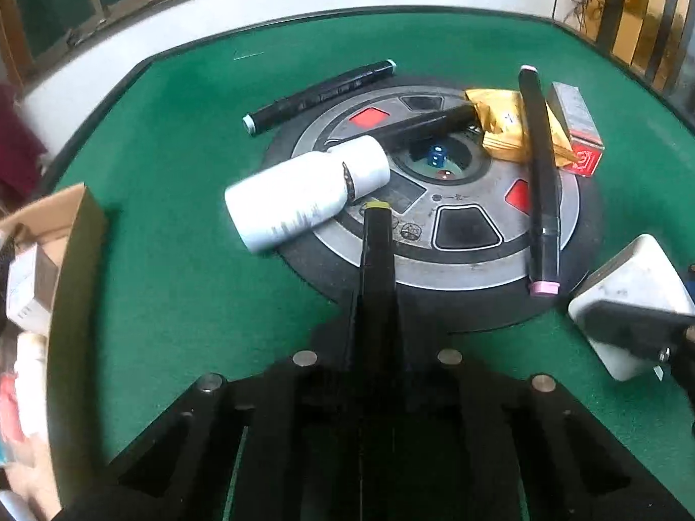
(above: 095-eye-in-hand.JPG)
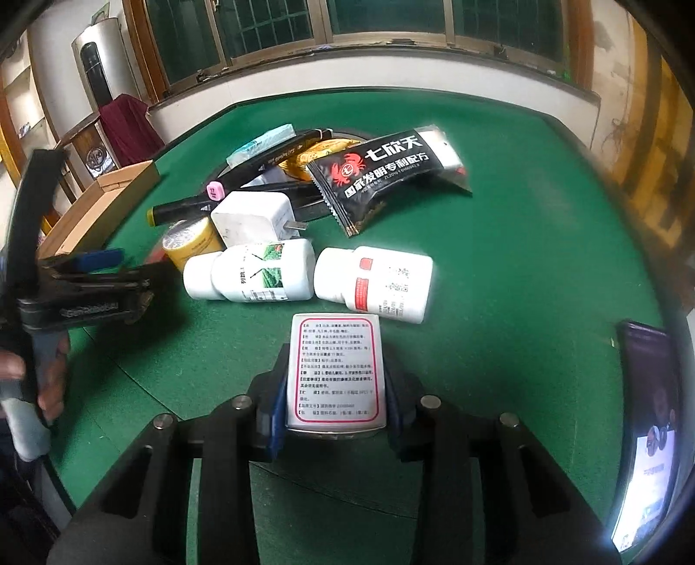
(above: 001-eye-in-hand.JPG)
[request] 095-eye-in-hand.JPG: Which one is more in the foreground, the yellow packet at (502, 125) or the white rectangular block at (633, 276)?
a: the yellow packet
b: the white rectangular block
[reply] b
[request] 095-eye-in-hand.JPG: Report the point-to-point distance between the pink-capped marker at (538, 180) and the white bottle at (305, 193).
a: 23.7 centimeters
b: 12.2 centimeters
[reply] b
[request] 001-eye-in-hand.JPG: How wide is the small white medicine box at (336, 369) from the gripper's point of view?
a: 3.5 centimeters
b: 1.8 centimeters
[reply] a
